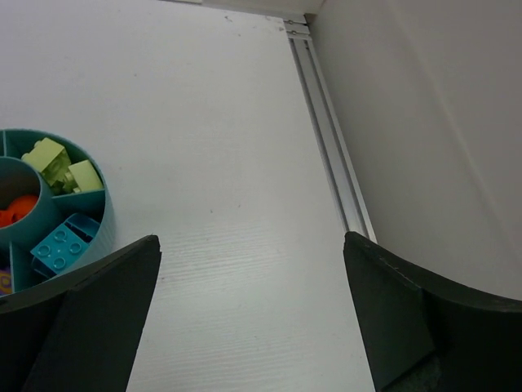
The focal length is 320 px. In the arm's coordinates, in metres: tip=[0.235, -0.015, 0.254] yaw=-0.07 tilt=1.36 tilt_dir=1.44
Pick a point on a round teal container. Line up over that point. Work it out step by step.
Round teal container: at (20, 180)
Where the gripper would land: (203, 313)
Gap right in the image: about -0.174 m
Gap up in the image: about 0.092 m
Image right, in the arm's axes = (cos(yaw), sin(yaw)) = (cos(-0.07), sin(-0.07)) = (0.998, -0.070)
Image up, in the arm's axes = (-sin(yaw), cos(yaw)) = (0.070, 0.998)
Move = gap right * image right + gap up * image up = -0.174 * (0.998, -0.070) + 0.092 * (0.070, 0.998) = (-0.167, 0.104) m
Target = tip + move = (0.235, -0.015) + (-0.167, 0.104) = (0.068, 0.089) m
Length of the move = sqrt((-0.167)^2 + 0.104^2) = 0.197 m
Lined up to begin with (within 0.02 m)? 0.197 >= 0.02, so no
